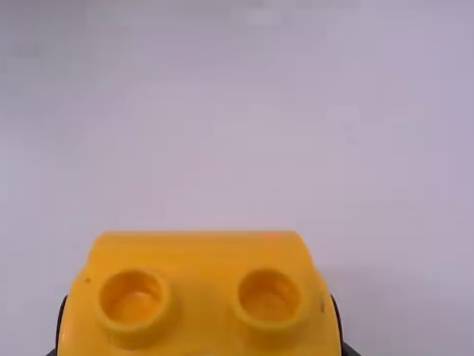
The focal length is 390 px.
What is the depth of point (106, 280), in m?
0.07
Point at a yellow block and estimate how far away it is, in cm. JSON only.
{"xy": [204, 328], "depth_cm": 7.1}
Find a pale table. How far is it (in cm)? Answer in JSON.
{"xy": [199, 117], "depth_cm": 16.1}
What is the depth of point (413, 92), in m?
0.15
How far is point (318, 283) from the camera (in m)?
0.08
